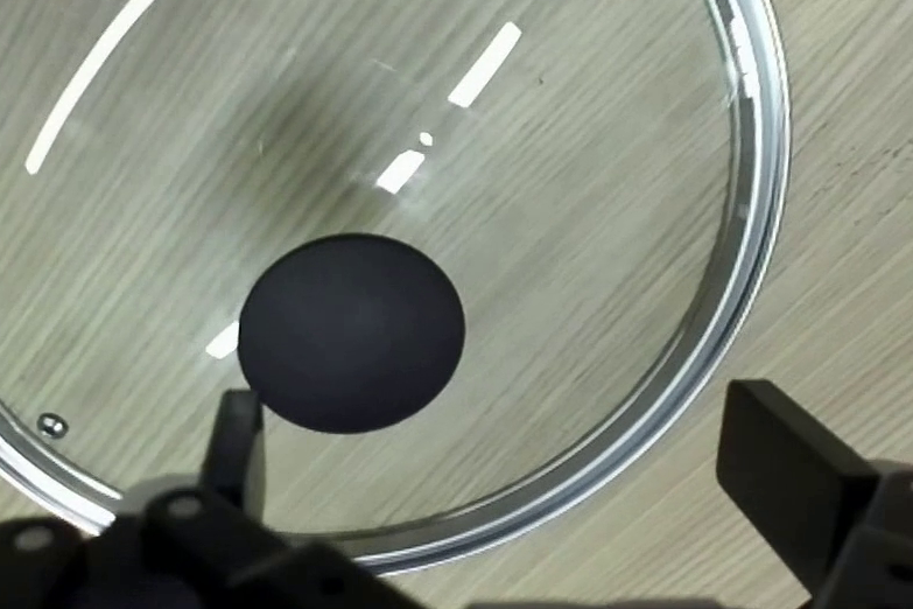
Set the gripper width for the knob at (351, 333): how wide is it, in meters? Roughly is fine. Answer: roughly 0.06 m
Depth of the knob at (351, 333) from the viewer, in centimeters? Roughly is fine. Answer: roughly 21 cm
